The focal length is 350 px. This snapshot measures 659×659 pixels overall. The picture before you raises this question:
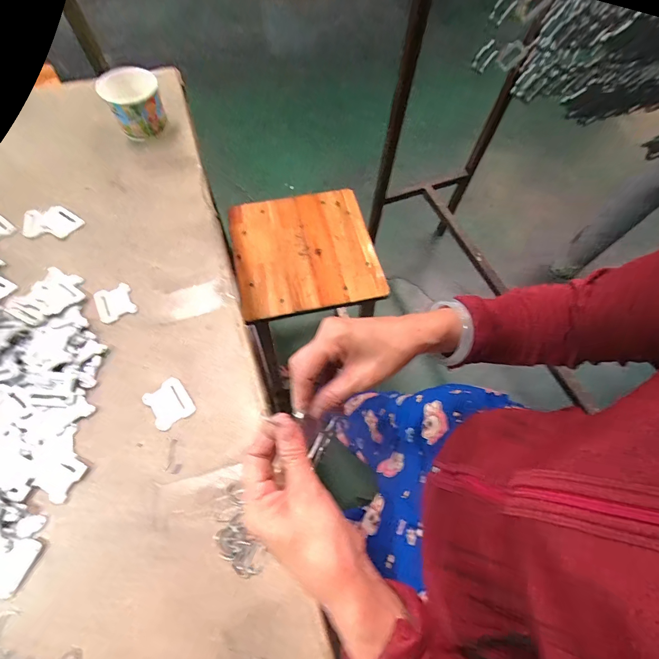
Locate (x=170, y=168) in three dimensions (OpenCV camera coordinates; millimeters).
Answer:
(-265, -270, 582)

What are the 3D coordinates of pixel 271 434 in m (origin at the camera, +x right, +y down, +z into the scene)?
(-0.044, 0.079, 0.262)

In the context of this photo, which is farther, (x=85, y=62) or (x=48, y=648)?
(x=85, y=62)

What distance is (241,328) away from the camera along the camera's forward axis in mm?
470

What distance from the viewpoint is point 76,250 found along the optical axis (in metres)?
0.516

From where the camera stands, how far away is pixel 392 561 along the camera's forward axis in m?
0.449

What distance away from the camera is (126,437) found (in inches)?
16.01

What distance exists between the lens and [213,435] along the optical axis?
41.2 centimetres

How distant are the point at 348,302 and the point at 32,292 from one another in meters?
0.490

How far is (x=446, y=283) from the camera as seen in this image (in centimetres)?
142.1

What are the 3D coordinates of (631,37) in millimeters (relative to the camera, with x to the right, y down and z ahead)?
(473, -457, 544)

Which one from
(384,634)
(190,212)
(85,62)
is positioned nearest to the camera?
(384,634)

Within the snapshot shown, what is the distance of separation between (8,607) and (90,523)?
92 mm

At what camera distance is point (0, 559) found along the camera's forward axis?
349 millimetres

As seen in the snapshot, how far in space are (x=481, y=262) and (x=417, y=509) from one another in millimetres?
873

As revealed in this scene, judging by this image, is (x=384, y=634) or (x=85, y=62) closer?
(x=384, y=634)

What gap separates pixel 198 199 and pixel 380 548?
0.577 meters

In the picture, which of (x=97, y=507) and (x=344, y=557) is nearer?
(x=344, y=557)

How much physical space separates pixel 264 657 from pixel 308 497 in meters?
0.221

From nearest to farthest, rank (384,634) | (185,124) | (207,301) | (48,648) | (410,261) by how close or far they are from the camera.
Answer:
(384,634), (48,648), (207,301), (185,124), (410,261)

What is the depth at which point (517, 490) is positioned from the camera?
0.823 ft

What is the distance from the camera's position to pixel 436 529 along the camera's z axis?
0.377 meters

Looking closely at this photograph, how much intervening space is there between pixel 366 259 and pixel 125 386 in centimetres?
48.9
